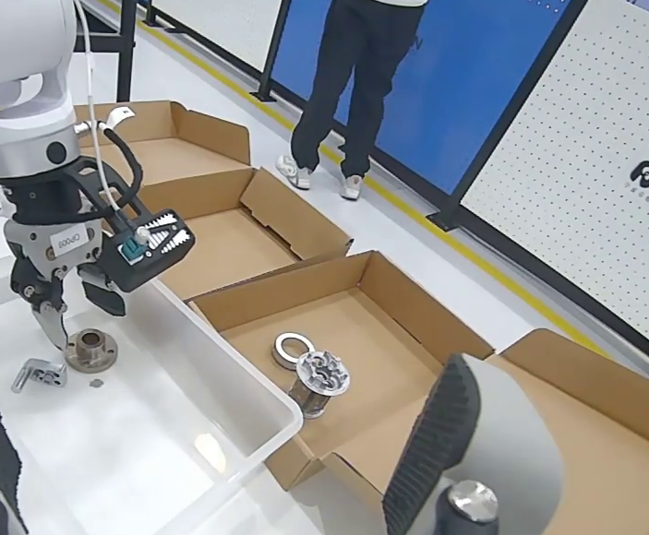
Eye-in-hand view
The camera depth at the surface at (x=308, y=2) is 2.5 m.
The camera depth at the surface at (x=607, y=216) is 1.9 m.
The camera depth at the surface at (x=427, y=209) is 2.3 m.
The camera depth at the surface at (x=385, y=80) is 1.9 m.
The actual distance between the surface at (x=607, y=216) and the surface at (x=427, y=209) is close to 0.7 m.
